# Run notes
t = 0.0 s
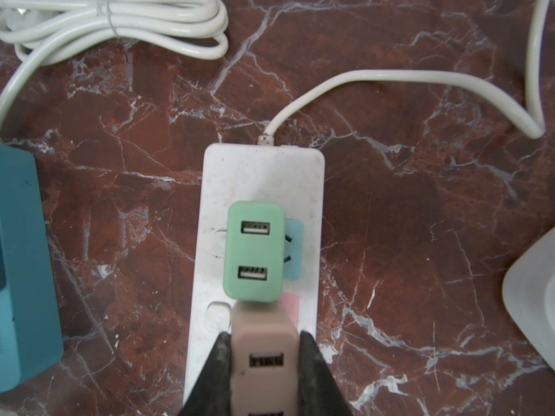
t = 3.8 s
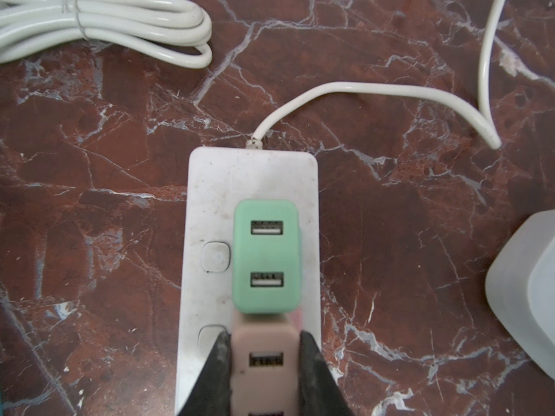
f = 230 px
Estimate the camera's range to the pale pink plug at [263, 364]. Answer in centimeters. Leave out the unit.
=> 7.5
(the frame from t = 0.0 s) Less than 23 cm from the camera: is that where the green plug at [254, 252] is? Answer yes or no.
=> Yes.
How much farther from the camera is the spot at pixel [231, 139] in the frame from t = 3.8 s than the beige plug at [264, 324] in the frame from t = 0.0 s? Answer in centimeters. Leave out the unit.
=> 8.7
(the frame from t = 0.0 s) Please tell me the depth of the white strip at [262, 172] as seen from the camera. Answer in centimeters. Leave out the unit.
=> 14.9
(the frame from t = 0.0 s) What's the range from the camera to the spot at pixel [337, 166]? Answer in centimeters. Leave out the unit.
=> 18.2
